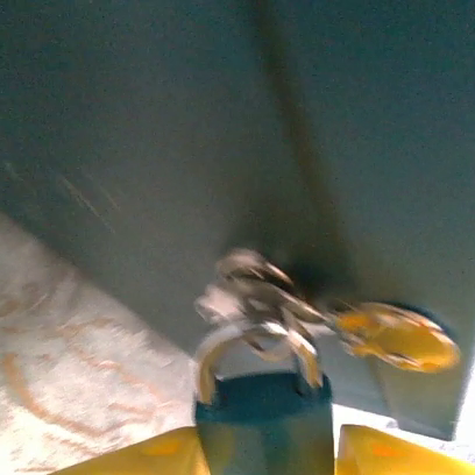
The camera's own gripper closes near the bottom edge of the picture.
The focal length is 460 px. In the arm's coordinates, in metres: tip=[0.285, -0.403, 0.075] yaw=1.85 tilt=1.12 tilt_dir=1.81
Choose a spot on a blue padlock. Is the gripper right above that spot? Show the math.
Blue padlock: pixel (267, 431)
Going straight down, the gripper lands at: (272, 451)
Gap right in the picture ≈ -0.008 m
Gap up in the picture ≈ 0.014 m
Picture right, in the arm's axes = (cos(yaw), sin(yaw)) = (cos(1.85), sin(1.85)) = (-0.276, 0.961)
Picture up, in the arm's axes = (-sin(yaw), cos(yaw)) = (-0.961, -0.276)
Move = gap right × picture right + gap up × picture up = -0.008 × (-0.276, 0.961) + 0.014 × (-0.961, -0.276) = (-0.011, -0.012) m
Goal = tip + move = (0.285, -0.403) + (-0.011, -0.012) = (0.274, -0.415) m
Length of the move = √((-0.011)² + (-0.012)²) = 0.016 m
Lined up (within 0.02 m)? 0.016 < 0.02, so yes
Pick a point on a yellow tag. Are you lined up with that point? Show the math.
Yellow tag: pixel (401, 335)
Going straight down, the gripper lands at: (272, 451)
Gap right in the picture ≈ 0.009 m
Gap up in the picture ≈ 0.030 m
Picture right, in the arm's axes = (cos(yaw), sin(yaw)) = (cos(1.85), sin(1.85)) = (-0.276, 0.961)
Picture up, in the arm's axes = (-sin(yaw), cos(yaw)) = (-0.961, -0.276)
Move = gap right × picture right + gap up × picture up = 0.009 × (-0.276, 0.961) + 0.030 × (-0.961, -0.276) = (-0.031, 0.000) m
Goal = tip + move = (0.285, -0.403) + (-0.031, 0.000) = (0.254, -0.403) m
Length of the move = √((-0.031)² + 0.000²) = 0.031 m
Lined up (within 0.02 m)? 0.031 ≥ 0.02, so no
